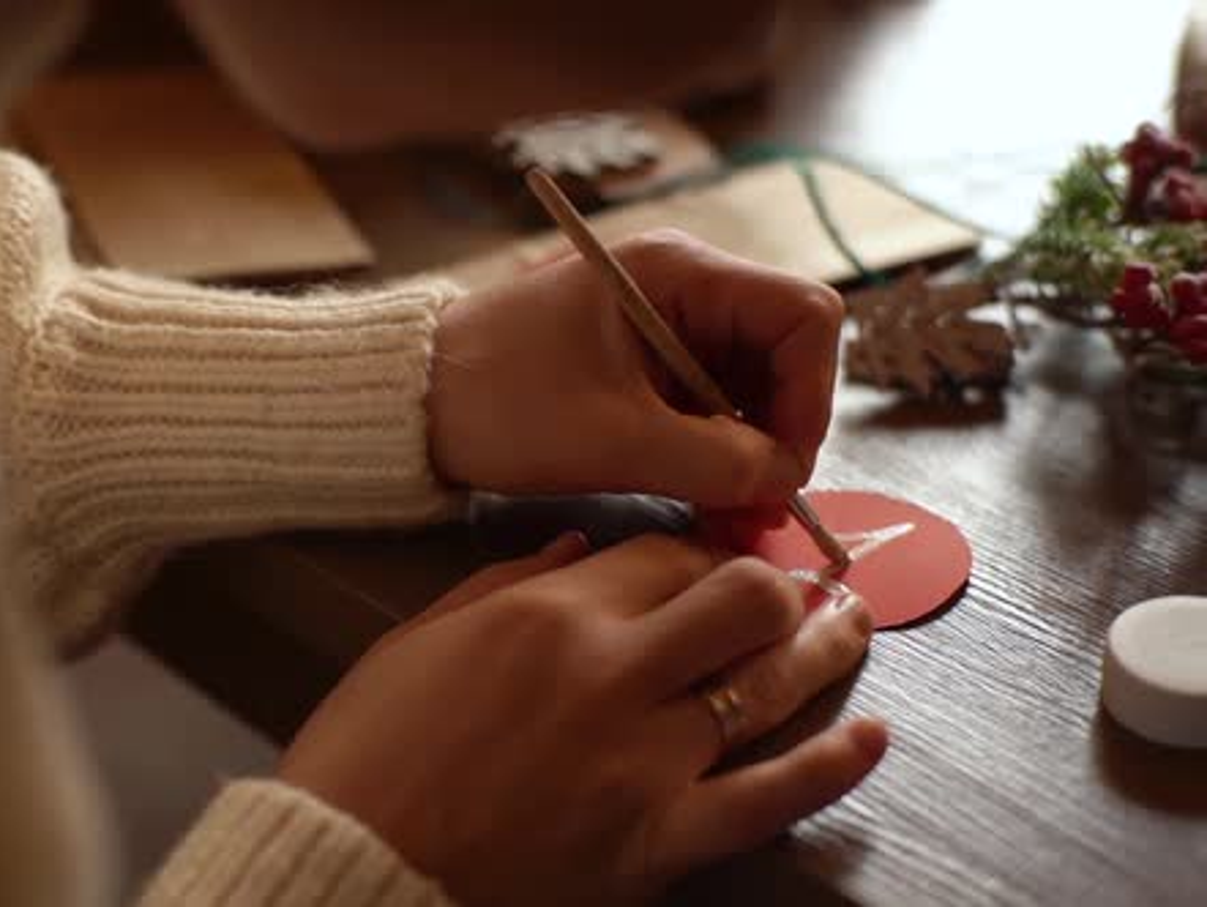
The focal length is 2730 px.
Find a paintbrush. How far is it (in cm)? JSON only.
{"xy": [664, 340], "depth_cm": 67.9}
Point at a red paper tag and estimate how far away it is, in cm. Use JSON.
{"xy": [880, 550], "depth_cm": 69.7}
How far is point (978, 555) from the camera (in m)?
0.70
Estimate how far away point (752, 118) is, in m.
0.96
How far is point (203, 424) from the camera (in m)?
0.71
